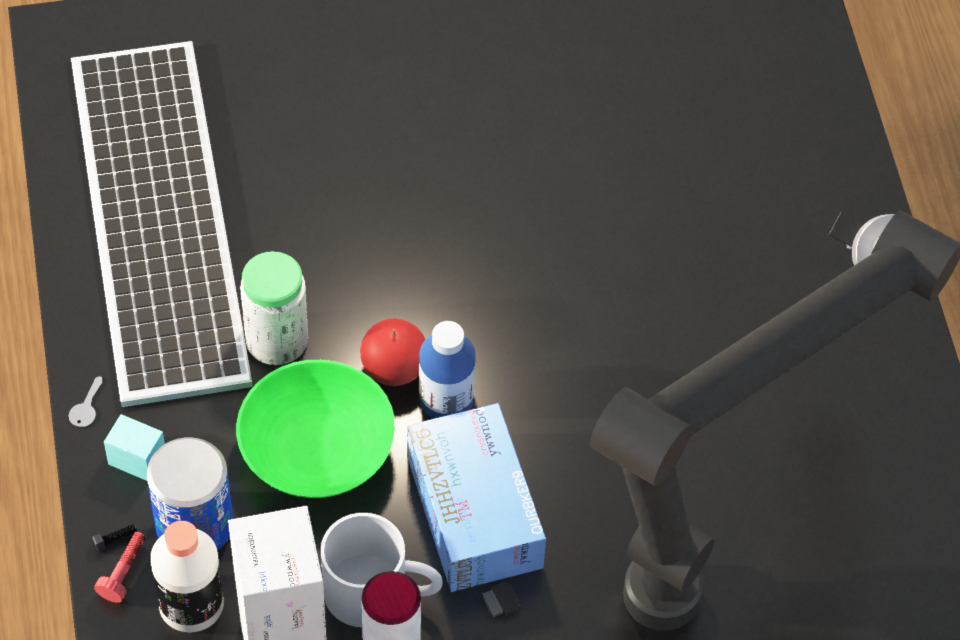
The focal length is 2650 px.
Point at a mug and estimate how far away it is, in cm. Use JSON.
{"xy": [361, 559], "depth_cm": 252.9}
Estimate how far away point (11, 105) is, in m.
3.697
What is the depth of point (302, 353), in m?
2.655
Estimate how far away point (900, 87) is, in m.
3.749
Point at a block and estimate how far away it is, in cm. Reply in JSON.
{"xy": [132, 446], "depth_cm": 254.2}
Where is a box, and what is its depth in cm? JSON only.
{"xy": [475, 497], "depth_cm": 250.2}
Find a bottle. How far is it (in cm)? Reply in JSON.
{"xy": [446, 371], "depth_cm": 254.4}
